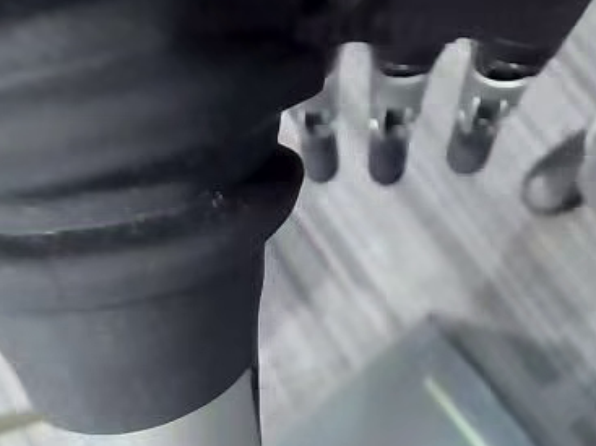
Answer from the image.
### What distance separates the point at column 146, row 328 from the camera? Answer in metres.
0.064 m

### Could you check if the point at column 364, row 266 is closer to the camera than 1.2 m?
yes

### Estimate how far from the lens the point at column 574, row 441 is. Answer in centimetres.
55.8 cm

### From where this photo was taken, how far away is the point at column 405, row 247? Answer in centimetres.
62.7 cm

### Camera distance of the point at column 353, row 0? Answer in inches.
3.1 in

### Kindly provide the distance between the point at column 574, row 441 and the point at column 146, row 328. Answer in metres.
0.654 m

